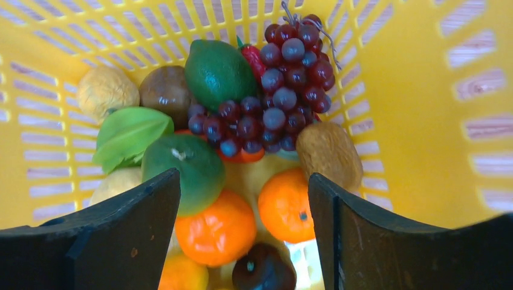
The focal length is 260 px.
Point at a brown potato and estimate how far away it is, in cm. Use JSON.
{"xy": [325, 147], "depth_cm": 20.6}
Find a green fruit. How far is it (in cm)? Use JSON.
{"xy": [219, 78], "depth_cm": 24.2}
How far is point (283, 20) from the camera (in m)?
0.257
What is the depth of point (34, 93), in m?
0.220
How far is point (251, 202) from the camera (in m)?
0.287
